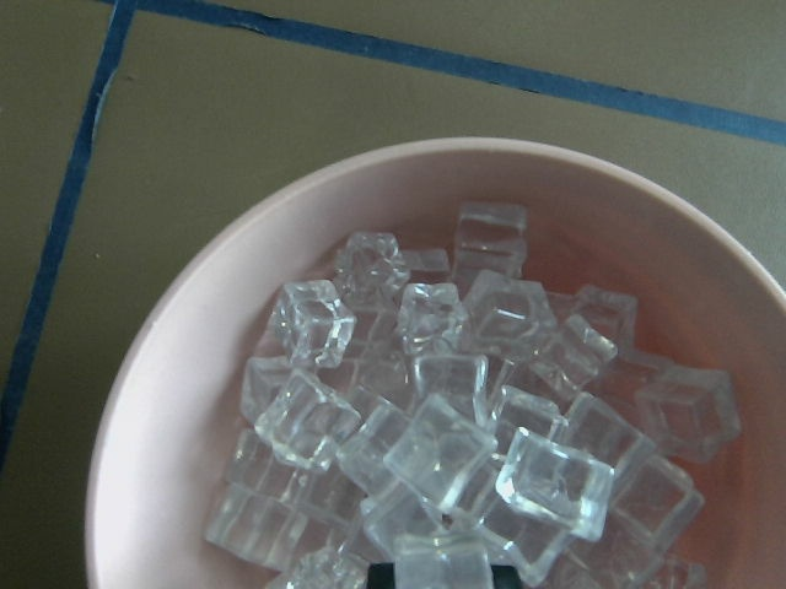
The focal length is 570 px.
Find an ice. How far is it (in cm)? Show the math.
Position in the image: (312, 322)
Edges: (270, 323), (354, 323)
Size in the image = 354 - 270 = 84 px
Physical size ≈ 3.0 cm
Depth = focal length · physical size / size in the image = 570 · 3.0 / 84 = 20.4 cm
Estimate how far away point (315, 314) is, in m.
0.19
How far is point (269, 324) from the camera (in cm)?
20.3
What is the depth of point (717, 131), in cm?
25.2
